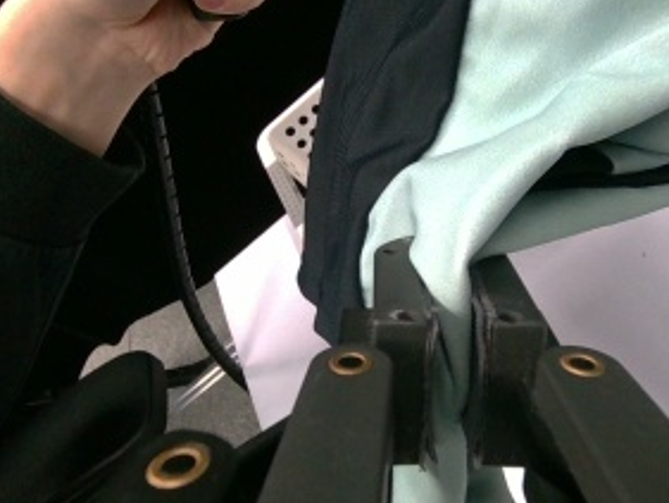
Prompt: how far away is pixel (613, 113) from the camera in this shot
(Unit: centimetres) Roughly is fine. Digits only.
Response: 9

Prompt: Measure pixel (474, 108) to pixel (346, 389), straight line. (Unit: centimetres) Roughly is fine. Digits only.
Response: 8

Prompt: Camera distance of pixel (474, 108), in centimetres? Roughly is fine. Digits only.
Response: 12

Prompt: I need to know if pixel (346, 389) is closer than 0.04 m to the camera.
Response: no

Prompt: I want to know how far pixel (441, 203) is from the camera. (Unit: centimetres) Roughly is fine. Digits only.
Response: 10

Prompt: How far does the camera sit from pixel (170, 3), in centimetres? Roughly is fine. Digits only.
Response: 22

